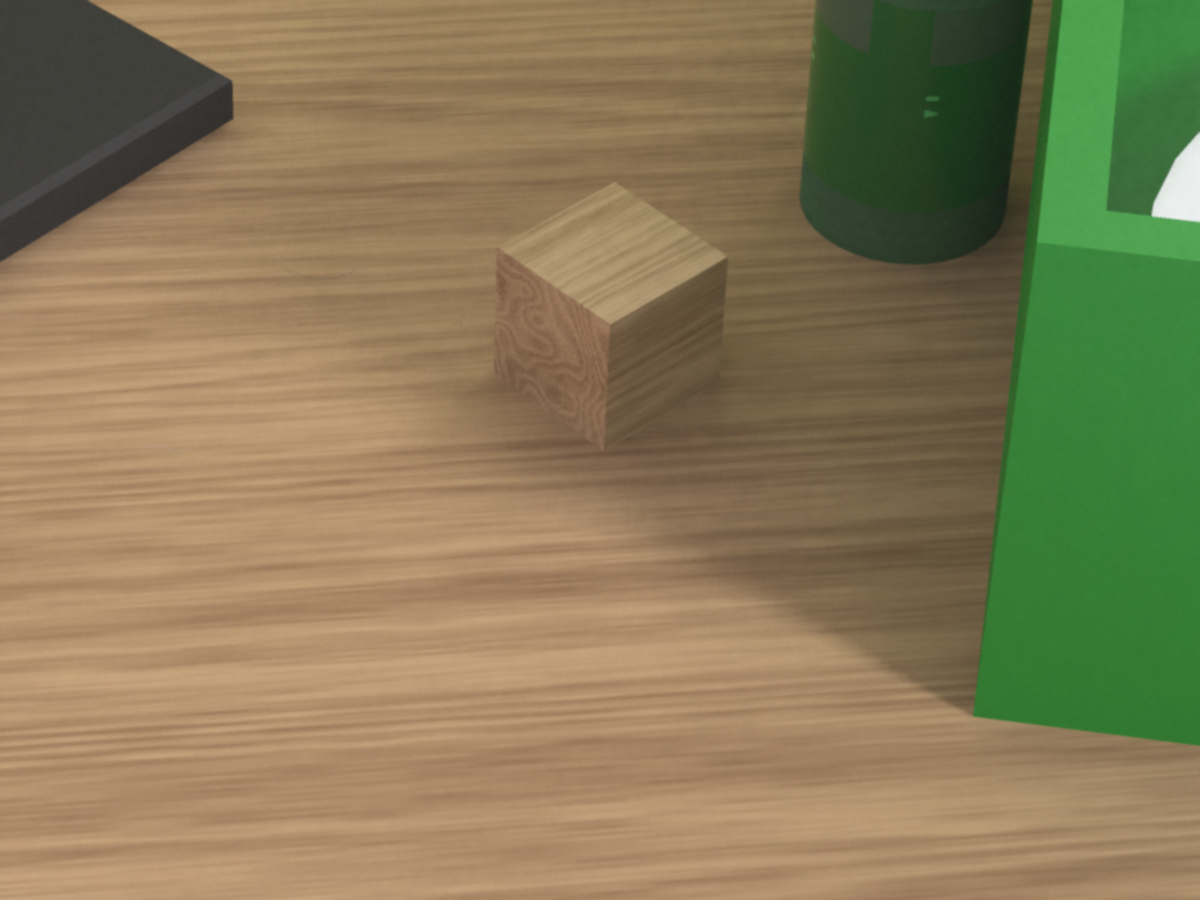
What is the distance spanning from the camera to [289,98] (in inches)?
37.38

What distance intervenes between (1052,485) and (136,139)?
10.24 inches

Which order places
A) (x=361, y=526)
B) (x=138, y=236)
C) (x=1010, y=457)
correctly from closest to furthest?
(x=1010, y=457) → (x=361, y=526) → (x=138, y=236)

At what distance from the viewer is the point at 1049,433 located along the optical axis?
74.8cm

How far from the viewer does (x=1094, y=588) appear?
0.771 m

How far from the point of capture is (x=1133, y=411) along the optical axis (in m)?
0.742

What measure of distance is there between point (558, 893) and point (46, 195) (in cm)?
23.0

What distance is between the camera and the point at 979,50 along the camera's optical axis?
0.873 m

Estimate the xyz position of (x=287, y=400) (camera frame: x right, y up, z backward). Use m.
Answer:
(-0.068, 0.011, -0.865)

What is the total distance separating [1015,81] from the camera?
2.921 ft

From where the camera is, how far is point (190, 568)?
0.823 meters

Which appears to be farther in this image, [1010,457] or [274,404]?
[274,404]

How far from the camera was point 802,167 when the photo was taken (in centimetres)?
92.0

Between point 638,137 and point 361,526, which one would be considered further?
point 638,137

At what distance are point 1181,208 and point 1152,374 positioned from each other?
0.531ft

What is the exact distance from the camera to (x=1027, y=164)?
0.940 meters

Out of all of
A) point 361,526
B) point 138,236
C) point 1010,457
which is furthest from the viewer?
point 138,236

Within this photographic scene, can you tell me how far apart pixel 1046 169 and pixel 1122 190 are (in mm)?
196

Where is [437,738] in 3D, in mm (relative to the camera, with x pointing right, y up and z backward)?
(-32, -57, -788)

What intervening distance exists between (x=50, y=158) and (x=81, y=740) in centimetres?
17.3

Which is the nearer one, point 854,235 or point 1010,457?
point 1010,457

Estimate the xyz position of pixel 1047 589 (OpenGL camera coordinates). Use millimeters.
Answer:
(87, -27, -773)
